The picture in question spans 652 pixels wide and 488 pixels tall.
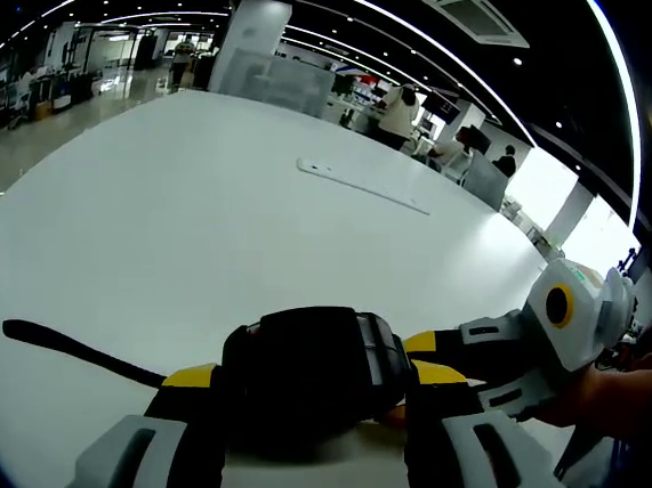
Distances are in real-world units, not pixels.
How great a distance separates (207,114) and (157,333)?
532mm

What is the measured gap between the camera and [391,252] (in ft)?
0.997

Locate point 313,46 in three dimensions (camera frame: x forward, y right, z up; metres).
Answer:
(4.757, -0.316, 5.200)

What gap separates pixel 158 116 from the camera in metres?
0.374

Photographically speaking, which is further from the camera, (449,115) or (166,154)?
(449,115)

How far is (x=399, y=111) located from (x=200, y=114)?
318.7cm

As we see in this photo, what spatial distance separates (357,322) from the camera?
8.4cm

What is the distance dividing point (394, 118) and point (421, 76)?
4095 millimetres

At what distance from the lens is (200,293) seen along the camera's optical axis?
0.157 m

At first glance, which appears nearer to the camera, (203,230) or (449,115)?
(203,230)

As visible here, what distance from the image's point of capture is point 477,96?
4.239 metres

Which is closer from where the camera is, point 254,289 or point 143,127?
point 254,289

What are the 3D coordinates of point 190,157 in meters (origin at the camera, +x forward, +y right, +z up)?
(0.291, -0.194, 0.124)

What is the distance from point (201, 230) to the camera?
20.3cm

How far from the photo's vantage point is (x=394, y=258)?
29.9cm

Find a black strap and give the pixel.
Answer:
(77, 350)

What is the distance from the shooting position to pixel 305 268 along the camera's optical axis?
222 mm

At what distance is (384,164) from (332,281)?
0.539m
